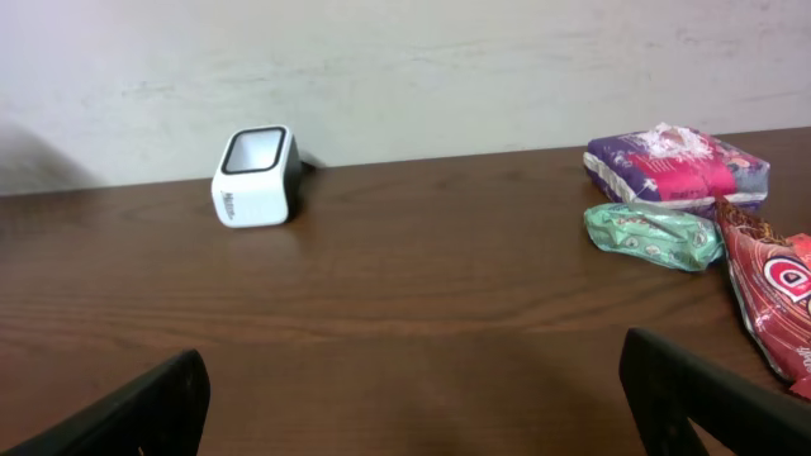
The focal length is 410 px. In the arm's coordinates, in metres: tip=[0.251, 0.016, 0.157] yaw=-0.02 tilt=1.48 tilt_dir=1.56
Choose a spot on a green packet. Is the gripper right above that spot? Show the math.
Green packet: pixel (660, 234)
Going straight down, the gripper lands: below the picture
Gap right in the picture ≈ 0.210 m
Gap up in the picture ≈ 0.236 m
Picture right, in the arm's axes = (cos(yaw), sin(yaw)) = (cos(-0.02), sin(-0.02)) = (1.000, -0.020)
Picture up, in the arm's axes = (-sin(yaw), cos(yaw)) = (0.020, 1.000)
Move = gap right * picture right + gap up * picture up = 0.210 * (1.000, -0.020) + 0.236 * (0.020, 1.000) = (0.215, 0.232) m
Goal = tip + move = (0.251, 0.016) + (0.215, 0.232) = (0.466, 0.248) m
Length of the move = sqrt(0.215^2 + 0.232^2) = 0.316 m
Lined up (within 0.02 m)? 0.316 >= 0.02, so no
